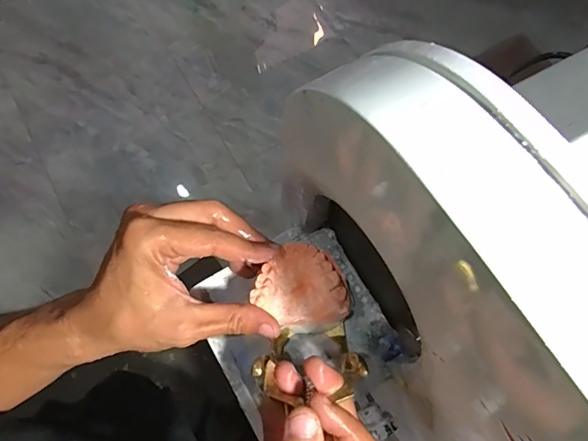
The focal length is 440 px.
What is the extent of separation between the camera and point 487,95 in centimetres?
14.9

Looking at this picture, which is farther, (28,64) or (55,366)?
(28,64)

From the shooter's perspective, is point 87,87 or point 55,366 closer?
point 55,366

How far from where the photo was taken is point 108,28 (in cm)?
171.2

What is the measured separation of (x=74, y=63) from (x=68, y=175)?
1.698 feet

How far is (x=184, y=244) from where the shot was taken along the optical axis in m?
0.27

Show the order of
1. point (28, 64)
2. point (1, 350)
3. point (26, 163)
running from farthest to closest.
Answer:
point (28, 64) → point (26, 163) → point (1, 350)

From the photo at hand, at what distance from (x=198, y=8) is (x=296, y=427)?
5.789 feet

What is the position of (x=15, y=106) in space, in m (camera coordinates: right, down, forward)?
(-0.987, -0.405, 1.548)

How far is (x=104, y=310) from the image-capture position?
0.27 metres

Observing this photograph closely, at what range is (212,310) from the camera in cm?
27.9

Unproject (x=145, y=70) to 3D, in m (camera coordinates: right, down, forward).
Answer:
(-0.551, -0.556, 1.617)

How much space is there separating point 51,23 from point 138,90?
51.7 centimetres

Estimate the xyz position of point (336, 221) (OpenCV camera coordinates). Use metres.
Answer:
(0.033, 0.001, 0.338)

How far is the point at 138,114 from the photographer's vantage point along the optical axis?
5.189 feet

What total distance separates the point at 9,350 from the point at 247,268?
0.537 ft

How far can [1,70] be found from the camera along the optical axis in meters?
1.59

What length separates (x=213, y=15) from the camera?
168.2 centimetres

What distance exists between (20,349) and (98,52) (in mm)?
1725

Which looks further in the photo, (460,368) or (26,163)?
(26,163)

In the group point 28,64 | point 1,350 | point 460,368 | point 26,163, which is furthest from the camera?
point 28,64

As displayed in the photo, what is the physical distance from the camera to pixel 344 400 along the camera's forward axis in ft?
0.81

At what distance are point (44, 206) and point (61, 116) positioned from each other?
0.32 m
